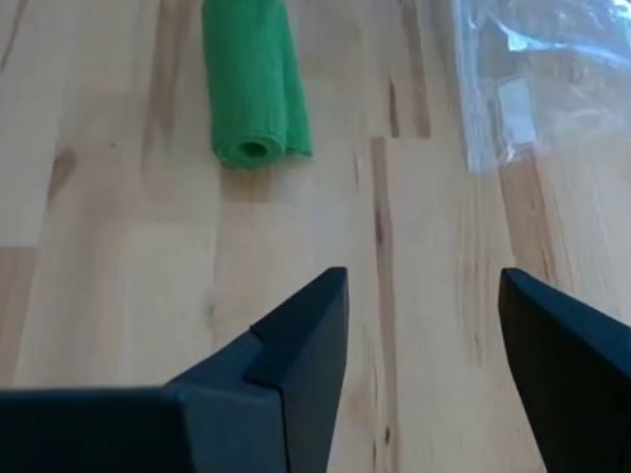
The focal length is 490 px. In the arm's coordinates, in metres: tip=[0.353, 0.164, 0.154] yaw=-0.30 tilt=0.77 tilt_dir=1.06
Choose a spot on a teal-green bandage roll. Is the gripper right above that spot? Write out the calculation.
Teal-green bandage roll: at (257, 99)
Where the gripper would land: (340, 353)
Error right in the picture ≈ -0.054 m
Error up in the picture ≈ 0.128 m
Picture right, in the arm's axes = (cos(yaw), sin(yaw)) = (cos(-0.30), sin(-0.30)) = (0.955, -0.296)
Picture up, in the arm's axes = (-sin(yaw), cos(yaw)) = (0.296, 0.955)
Move = error right * picture right + error up * picture up = -0.054 * (0.955, -0.296) + 0.128 * (0.296, 0.955) = (-0.014, 0.138) m
New position = tip + move = (0.353, 0.164) + (-0.014, 0.138) = (0.339, 0.302) m
Distance to move = sqrt((-0.014)^2 + 0.138^2) = 0.139 m
Lined up (within 0.02 m)? 0.139 >= 0.02, so no
